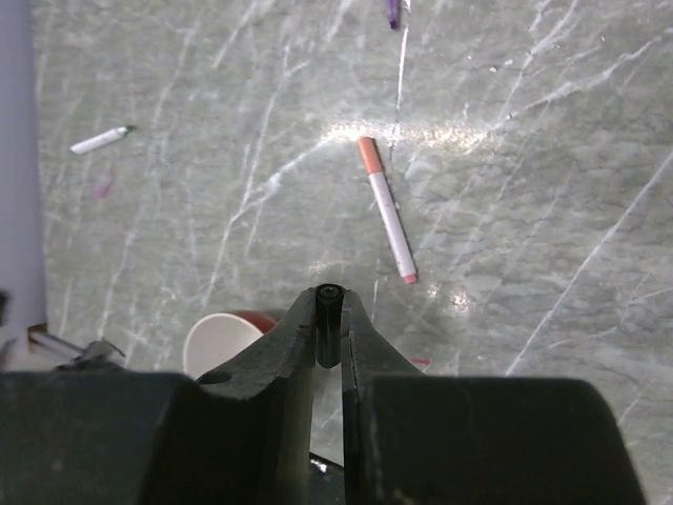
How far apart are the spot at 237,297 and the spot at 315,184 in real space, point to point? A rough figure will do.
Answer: Around 15 centimeters.
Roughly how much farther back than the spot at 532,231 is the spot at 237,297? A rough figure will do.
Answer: Around 13 centimeters.
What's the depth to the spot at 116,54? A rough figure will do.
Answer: Around 46 centimeters.
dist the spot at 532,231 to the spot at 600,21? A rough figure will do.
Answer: Around 14 centimeters.
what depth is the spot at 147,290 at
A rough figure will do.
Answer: Around 49 centimeters.
